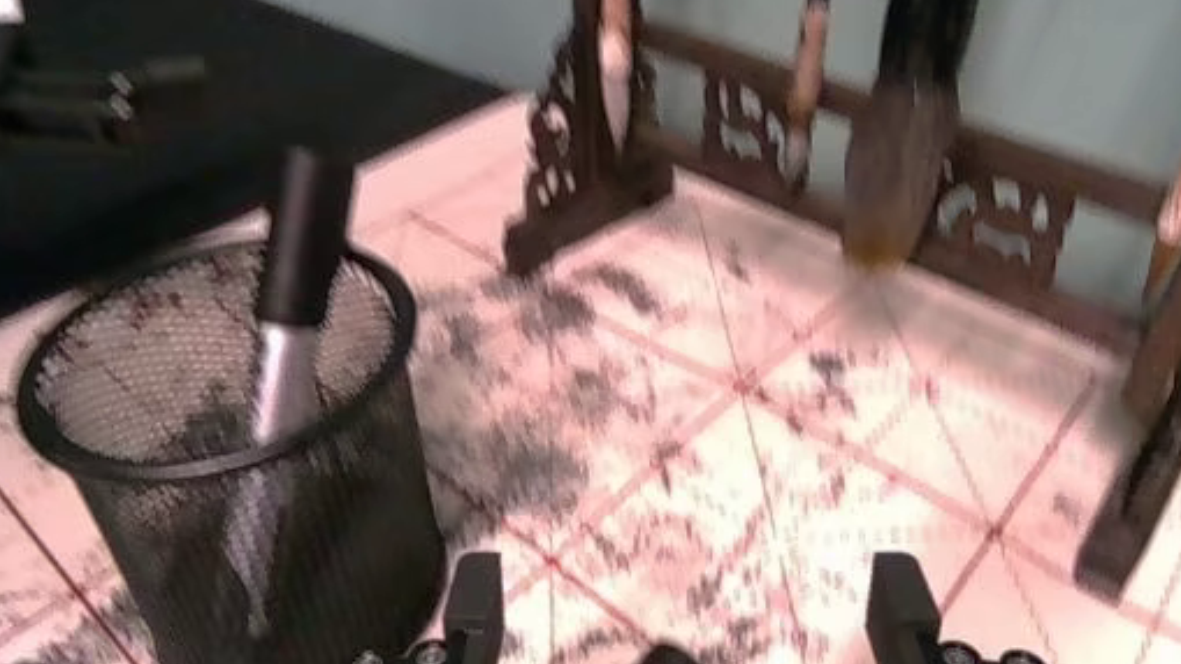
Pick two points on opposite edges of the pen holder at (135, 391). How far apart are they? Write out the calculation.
Physical size ~ 12.3 cm
Opposite edges: (160, 265), (384, 648)
Size in pixels = sqrt((384 - 160)**2 + (648 - 265)**2) = 444 px
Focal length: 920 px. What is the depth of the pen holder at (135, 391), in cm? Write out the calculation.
Distance from the camera = focal length * physical size / size in pixels = 920 * 12.3 / 444 = 25.5 cm
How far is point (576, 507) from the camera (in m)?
0.301
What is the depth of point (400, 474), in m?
0.235
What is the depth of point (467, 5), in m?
0.574
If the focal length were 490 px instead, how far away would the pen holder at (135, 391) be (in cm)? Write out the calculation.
Distance from the camera = focal length * physical size / size in pixels = 490 * 12.3 / 444 = 13.6 cm
